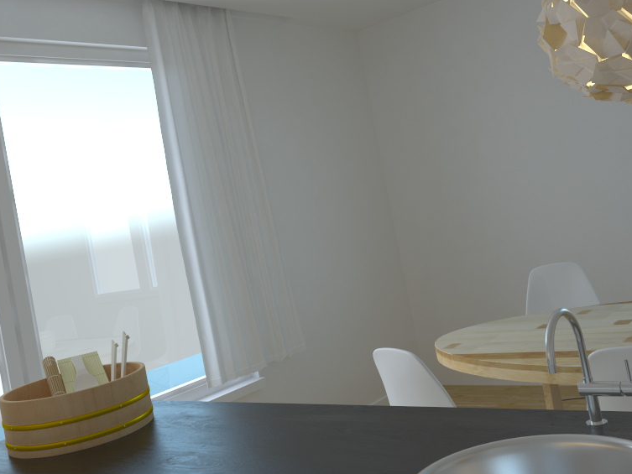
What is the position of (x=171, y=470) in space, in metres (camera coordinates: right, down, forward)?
(-0.29, 0.47, 1.50)

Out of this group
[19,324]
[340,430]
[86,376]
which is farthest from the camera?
[19,324]

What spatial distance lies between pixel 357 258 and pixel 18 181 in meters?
2.50

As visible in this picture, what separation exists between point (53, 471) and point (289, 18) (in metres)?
3.80

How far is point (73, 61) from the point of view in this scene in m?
3.66

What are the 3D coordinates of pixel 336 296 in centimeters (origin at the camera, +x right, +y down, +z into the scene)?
(13, 39, 495)

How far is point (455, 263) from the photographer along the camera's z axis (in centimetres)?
534

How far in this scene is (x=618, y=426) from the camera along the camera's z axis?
4.27 ft

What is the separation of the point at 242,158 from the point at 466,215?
1773 mm

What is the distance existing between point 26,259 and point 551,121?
3.28 meters

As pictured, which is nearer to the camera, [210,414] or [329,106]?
[210,414]

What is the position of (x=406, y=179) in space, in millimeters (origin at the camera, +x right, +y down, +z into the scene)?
(667, -428, 5490)

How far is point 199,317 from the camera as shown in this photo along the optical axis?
395 cm

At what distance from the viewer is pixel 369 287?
526 centimetres

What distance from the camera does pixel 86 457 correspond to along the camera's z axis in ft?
5.61

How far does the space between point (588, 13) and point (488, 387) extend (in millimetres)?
3253

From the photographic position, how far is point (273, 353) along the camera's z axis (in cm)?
427

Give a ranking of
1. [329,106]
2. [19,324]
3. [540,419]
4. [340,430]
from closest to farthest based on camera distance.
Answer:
1. [540,419]
2. [340,430]
3. [19,324]
4. [329,106]

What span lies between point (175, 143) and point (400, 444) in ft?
9.27

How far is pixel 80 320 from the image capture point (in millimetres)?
3541

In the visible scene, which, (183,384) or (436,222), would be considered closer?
(183,384)

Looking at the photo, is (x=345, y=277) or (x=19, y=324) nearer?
(x=19, y=324)

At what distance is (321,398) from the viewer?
15.4 ft
